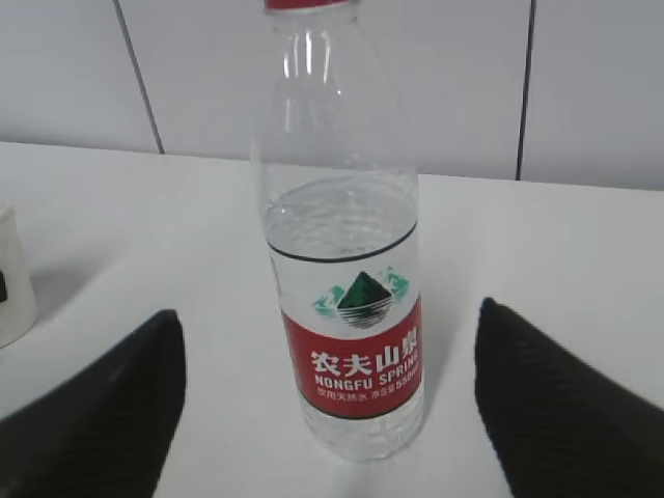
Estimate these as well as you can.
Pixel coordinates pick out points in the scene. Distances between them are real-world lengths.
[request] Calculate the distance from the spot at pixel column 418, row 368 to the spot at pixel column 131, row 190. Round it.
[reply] 38 centimeters
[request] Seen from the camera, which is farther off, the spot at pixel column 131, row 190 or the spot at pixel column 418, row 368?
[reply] the spot at pixel column 131, row 190
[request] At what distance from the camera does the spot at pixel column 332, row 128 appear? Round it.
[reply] 17 centimeters
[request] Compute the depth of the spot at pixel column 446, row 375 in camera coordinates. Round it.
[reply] 29 centimeters
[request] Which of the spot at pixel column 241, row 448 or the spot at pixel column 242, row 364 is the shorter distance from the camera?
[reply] the spot at pixel column 241, row 448
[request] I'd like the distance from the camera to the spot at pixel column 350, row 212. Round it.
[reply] 18 centimeters
